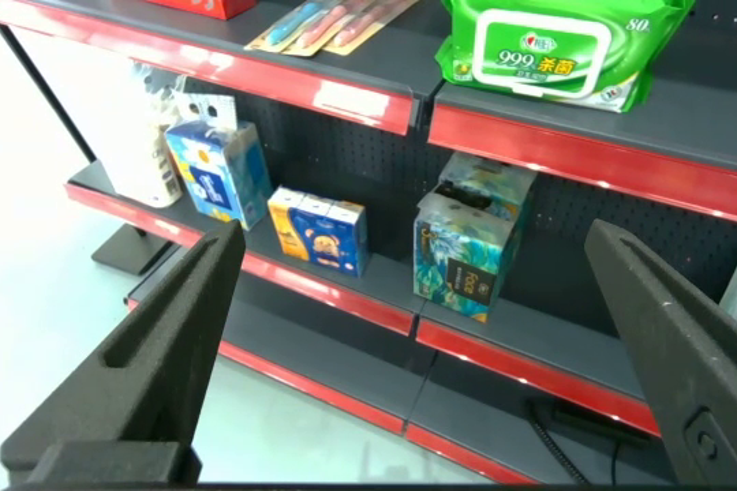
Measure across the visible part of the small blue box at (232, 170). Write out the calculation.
Physical size ≈ 14.9 cm
Edge pixels: (187, 184), (263, 162)
Size in the image = √((263 − 187)² + (184 − 162)²) = 79 px
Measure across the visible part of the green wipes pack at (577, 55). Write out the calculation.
Physical size ≈ 21.0 cm
Edge pixels: (437, 55), (655, 55)
Size in the image = 655 − 437 = 218 px
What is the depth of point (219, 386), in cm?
118.8
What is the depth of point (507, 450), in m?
0.930
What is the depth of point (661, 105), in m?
0.427
